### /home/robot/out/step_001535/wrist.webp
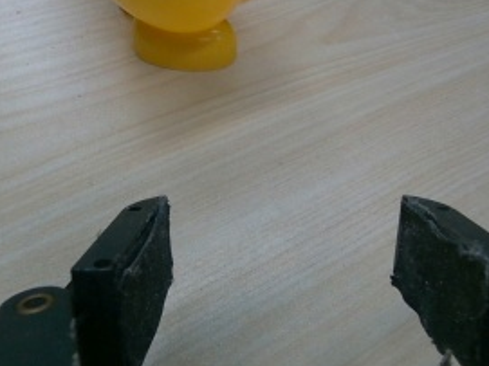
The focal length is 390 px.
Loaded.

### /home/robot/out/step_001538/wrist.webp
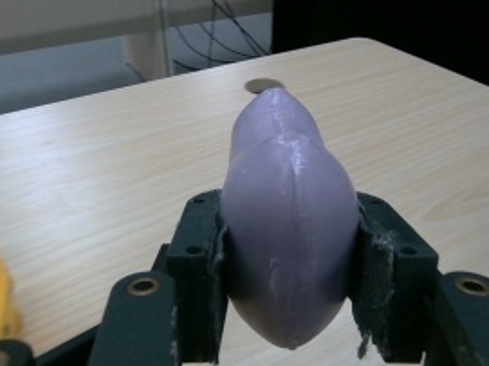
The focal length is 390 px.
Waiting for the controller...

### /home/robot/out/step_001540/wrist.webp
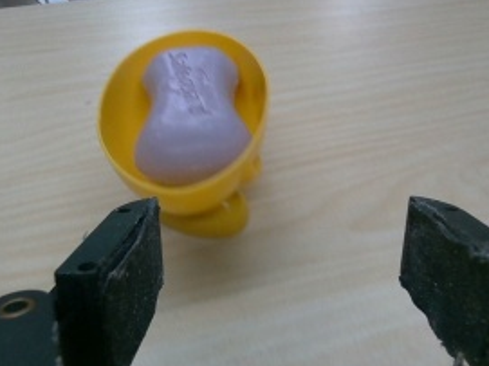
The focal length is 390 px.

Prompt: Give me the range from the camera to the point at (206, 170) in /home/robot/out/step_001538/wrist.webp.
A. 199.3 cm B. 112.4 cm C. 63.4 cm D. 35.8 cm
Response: D

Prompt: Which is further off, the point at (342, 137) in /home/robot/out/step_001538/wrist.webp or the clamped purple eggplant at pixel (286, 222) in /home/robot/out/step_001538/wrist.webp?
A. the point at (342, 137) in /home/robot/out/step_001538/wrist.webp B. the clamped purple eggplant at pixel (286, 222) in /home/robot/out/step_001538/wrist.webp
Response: A

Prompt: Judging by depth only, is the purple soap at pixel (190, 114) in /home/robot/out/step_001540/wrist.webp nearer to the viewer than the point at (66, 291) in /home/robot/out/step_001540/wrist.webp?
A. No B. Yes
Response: A

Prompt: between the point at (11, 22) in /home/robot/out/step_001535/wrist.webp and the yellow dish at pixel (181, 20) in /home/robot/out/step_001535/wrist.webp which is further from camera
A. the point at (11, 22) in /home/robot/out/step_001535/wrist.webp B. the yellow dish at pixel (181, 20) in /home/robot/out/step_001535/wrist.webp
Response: A

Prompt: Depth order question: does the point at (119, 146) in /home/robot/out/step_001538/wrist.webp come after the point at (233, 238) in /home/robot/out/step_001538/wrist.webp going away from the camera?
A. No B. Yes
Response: B

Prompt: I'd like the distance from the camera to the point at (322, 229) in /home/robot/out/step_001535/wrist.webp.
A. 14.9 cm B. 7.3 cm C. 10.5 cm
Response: A

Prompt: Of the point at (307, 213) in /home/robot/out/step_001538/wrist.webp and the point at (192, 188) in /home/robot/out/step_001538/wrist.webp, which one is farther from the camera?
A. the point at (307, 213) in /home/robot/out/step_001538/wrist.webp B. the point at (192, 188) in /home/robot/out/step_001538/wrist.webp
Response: B

